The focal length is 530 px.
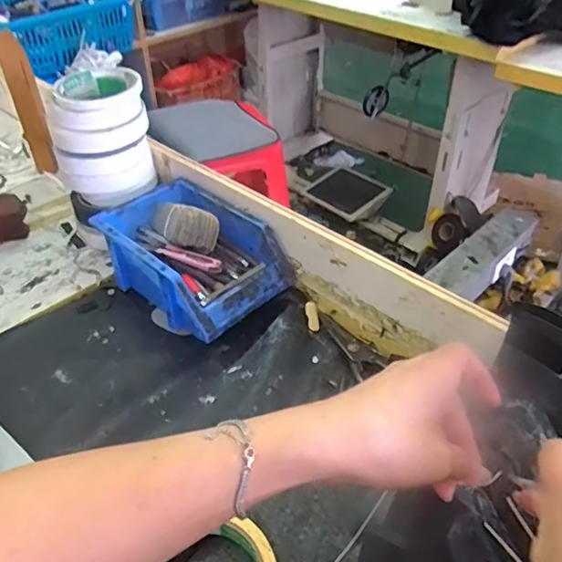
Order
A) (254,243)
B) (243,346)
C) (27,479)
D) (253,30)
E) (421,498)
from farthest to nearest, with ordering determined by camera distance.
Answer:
(253,30) → (254,243) → (243,346) → (421,498) → (27,479)

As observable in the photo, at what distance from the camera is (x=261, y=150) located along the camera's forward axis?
169.9 centimetres

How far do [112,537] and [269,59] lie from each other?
90.67 inches

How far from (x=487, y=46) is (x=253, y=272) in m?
1.122

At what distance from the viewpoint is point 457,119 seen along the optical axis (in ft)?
5.363

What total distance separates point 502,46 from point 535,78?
4.83 inches

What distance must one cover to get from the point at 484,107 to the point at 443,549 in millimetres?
1640

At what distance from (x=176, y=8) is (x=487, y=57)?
147.1cm

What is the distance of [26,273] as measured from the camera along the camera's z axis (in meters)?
0.610

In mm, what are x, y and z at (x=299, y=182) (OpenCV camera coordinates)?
(84, -441, 2383)

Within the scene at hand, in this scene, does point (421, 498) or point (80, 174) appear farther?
point (80, 174)

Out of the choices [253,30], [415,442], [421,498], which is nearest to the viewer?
[415,442]

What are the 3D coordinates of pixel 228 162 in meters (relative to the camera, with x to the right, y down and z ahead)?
(-0.169, -0.381, 1.708)

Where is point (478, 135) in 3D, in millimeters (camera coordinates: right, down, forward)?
(651, -479, 1745)

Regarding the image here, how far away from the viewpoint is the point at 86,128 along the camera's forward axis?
548 millimetres

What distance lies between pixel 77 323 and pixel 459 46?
1317mm

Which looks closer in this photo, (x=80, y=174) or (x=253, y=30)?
(x=80, y=174)

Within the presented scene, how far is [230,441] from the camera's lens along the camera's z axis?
0.815ft

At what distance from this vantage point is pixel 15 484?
23.6cm

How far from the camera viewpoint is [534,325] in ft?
1.222

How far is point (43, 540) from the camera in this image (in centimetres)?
22.0

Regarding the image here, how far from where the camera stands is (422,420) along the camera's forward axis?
0.273 meters

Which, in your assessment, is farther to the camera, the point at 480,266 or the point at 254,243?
the point at 480,266
